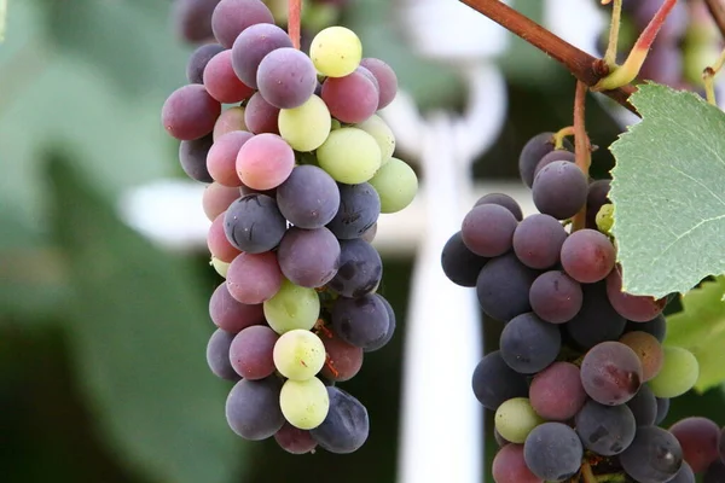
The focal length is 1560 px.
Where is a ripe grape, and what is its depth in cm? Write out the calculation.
Position in the image: (505, 287)
Edges: (498, 319), (511, 254)
Size in the image = sqrt((511 - 498)**2 + (319 - 254)**2) = 66 px
Physical size ~ 1.8 cm
Depth = focal length * physical size / size in the image = 1560 * 1.8 / 66 = 42.5 cm
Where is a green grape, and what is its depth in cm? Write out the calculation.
Position in the image: (349, 156)
Edges: (317, 150), (380, 161)
Size in the image = sqrt((380 - 317)**2 + (161 - 150)**2) = 64 px
Physical size ~ 1.6 cm
Depth = focal length * physical size / size in the image = 1560 * 1.6 / 64 = 39.0 cm
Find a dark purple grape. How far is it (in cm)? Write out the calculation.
Position in the image: (560, 190)
Edges: (551, 215), (569, 162)
Size in the image = sqrt((569 - 551)**2 + (215 - 162)**2) = 56 px
Physical size ~ 1.5 cm
Depth = focal length * physical size / size in the image = 1560 * 1.5 / 56 = 41.8 cm
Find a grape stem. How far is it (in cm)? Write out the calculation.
Position in the image: (580, 146)
Edges: (580, 81), (580, 228)
Size in the image = 228 - 81 = 147 px
Physical size ~ 4.1 cm
Depth = focal length * physical size / size in the image = 1560 * 4.1 / 147 = 43.5 cm
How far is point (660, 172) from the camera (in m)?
0.391
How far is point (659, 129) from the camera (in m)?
0.401
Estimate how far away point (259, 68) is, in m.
0.375
